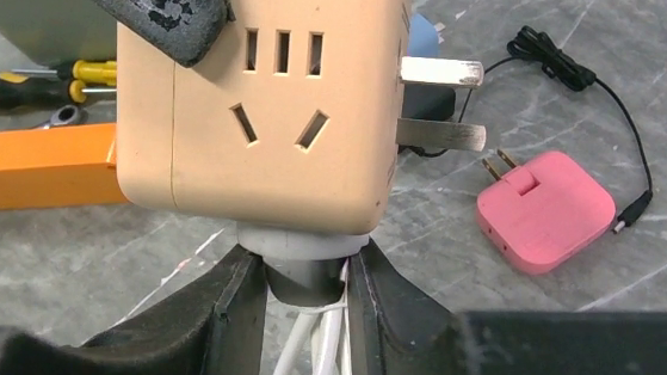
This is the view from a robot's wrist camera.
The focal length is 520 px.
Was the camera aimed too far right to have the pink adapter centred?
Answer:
No.
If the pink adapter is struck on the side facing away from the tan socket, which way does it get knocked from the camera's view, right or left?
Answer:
Left.
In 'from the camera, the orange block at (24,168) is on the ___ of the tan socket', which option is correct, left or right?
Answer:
Left.
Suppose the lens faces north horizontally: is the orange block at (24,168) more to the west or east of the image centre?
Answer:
West.
